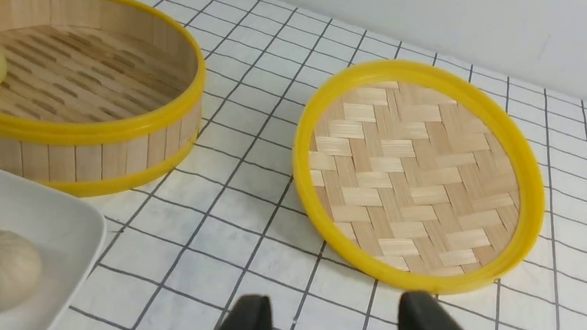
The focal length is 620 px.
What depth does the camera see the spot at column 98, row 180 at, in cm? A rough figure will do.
Roughly 49 cm
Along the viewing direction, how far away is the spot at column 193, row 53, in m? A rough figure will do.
Roughly 0.57 m
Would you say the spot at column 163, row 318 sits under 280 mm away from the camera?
No
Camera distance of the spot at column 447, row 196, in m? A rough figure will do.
Roughly 0.55 m
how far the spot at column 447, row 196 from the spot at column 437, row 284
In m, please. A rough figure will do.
Roughly 0.10 m
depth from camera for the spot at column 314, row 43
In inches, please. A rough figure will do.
Roughly 31 in
